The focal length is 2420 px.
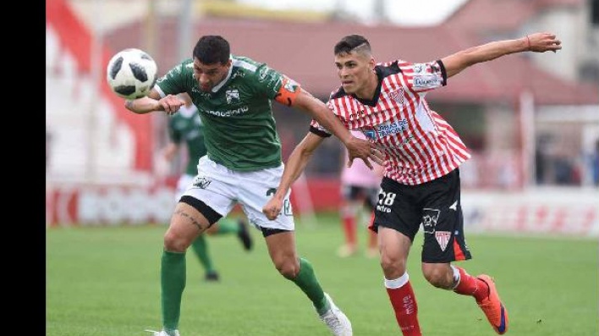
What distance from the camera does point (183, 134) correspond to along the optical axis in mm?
32331

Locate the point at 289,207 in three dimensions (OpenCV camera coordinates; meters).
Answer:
(-0.08, 0.33, 20.28)

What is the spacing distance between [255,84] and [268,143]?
1.17 meters

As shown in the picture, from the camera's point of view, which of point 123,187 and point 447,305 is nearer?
point 447,305

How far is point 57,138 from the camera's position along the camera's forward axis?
7871cm

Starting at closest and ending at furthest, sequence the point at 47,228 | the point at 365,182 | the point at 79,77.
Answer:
the point at 365,182 < the point at 47,228 < the point at 79,77

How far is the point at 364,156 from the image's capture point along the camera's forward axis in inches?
707

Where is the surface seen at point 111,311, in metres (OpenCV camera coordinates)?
(-1.93, 1.47, 24.80)

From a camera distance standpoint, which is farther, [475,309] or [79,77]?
[79,77]

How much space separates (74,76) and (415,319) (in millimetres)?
60047

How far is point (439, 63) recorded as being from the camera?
18133 mm

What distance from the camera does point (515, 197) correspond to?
6413 cm

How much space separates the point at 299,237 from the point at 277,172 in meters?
35.0

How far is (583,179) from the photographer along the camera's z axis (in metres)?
66.4

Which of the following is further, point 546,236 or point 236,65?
point 546,236

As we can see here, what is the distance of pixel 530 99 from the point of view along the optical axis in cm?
7581

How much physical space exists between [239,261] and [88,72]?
38.1 m

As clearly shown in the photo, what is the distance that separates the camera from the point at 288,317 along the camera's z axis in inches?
976

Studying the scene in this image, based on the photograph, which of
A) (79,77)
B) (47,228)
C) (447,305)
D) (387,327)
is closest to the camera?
(387,327)

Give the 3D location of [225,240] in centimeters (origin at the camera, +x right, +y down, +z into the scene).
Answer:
(-163, 160, 5336)

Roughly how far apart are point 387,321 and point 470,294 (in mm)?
5212

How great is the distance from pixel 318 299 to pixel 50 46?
190 feet

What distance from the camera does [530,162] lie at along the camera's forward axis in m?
68.7
